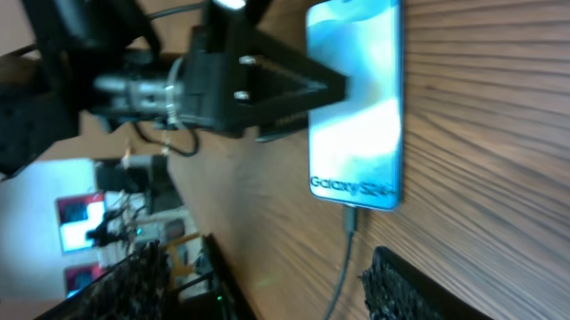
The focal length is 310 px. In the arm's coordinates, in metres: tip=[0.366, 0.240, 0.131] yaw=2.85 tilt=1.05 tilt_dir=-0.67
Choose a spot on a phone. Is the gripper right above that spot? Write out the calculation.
Phone: pixel (354, 22)
Where the gripper would land: (494, 199)
Gap right in the image: about -0.095 m
Gap up in the image: about 0.115 m
Image right, in the arm's axes = (cos(yaw), sin(yaw)) = (cos(2.85), sin(2.85)) = (-0.958, 0.287)
Image up, in the arm's axes = (-sin(yaw), cos(yaw)) = (-0.287, -0.958)
Move = gap right * image right + gap up * image up = -0.095 * (-0.958, 0.287) + 0.115 * (-0.287, -0.958) = (0.058, -0.137) m
Target = tip + move = (0.366, 0.240) + (0.058, -0.137) = (0.424, 0.103) m
Distance to move = sqrt(0.058^2 + (-0.137)^2) = 0.149 m
Lined up (within 0.02 m)? 0.149 >= 0.02, so no
